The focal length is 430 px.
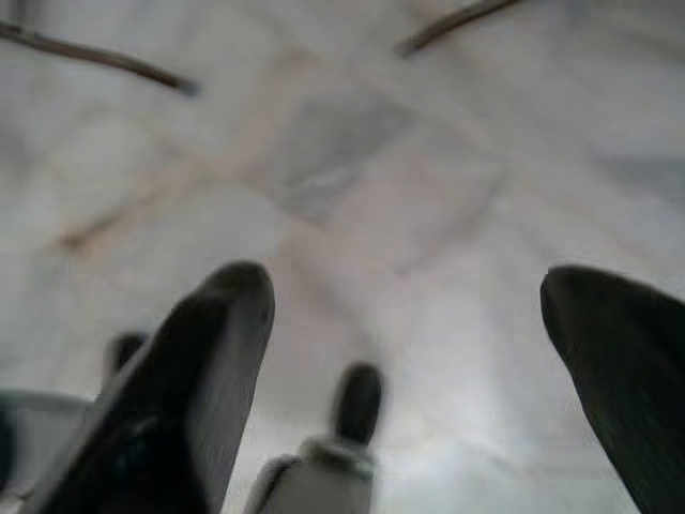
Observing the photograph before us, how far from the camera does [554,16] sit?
813 mm

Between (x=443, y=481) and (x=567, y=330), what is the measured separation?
0.63m

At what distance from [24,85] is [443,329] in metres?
0.88

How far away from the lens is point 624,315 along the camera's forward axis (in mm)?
72

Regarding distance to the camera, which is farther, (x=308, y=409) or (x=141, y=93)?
(x=141, y=93)

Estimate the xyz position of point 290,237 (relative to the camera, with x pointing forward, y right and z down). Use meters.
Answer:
(0.706, -0.084, -0.028)

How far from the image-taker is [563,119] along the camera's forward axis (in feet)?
2.59

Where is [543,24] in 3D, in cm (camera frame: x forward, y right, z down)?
(81.1, 38.1, -43.7)

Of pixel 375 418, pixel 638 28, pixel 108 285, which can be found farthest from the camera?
pixel 638 28

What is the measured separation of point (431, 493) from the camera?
62.5 centimetres

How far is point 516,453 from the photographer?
0.63m

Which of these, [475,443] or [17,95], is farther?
[17,95]

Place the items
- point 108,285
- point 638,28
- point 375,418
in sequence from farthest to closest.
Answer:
point 638,28 > point 108,285 > point 375,418

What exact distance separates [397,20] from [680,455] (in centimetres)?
86.8

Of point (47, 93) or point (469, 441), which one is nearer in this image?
point (469, 441)

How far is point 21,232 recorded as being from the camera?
75.7 cm

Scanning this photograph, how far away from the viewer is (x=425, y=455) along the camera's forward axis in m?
0.63

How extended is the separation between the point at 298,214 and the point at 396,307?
8.67 inches

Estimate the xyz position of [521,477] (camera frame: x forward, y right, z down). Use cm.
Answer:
(62.1, 26.0, 32.1)

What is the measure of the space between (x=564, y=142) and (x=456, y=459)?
0.58m

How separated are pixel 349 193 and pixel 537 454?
48.5cm

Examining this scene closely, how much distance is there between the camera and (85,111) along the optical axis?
2.587ft

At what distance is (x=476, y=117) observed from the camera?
2.544ft
